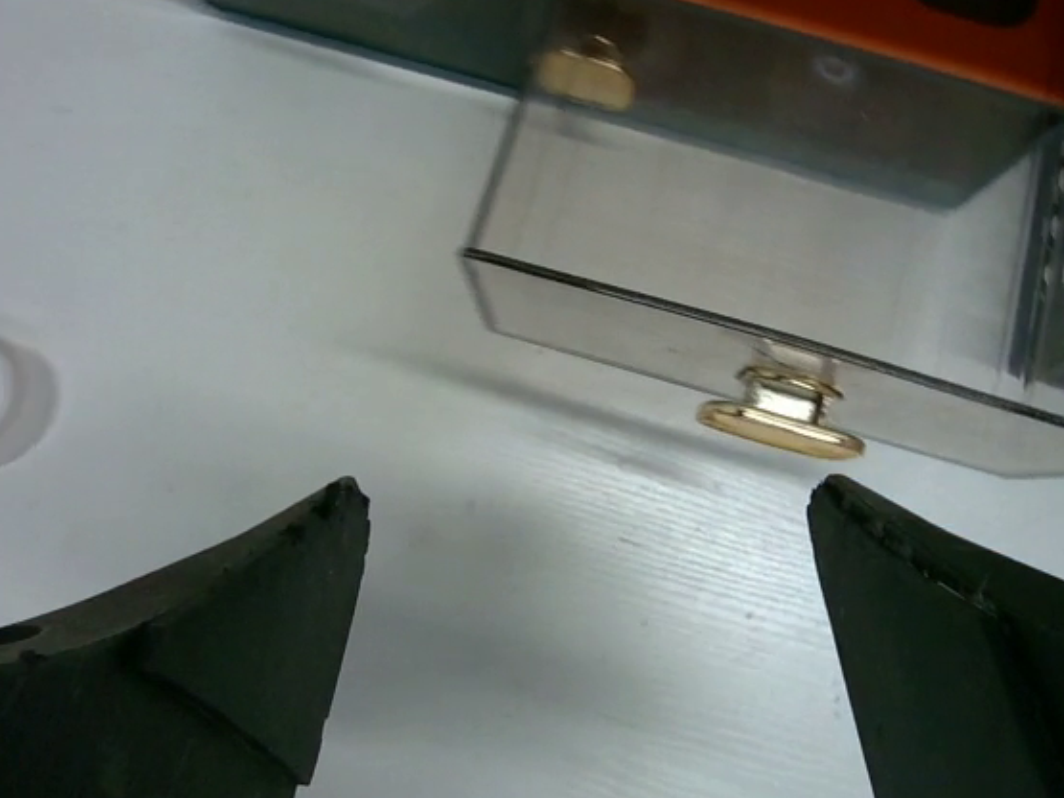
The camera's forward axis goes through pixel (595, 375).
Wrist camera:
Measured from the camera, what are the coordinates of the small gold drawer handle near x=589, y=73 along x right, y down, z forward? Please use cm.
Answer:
(-0.2, -10.7, 26.8)
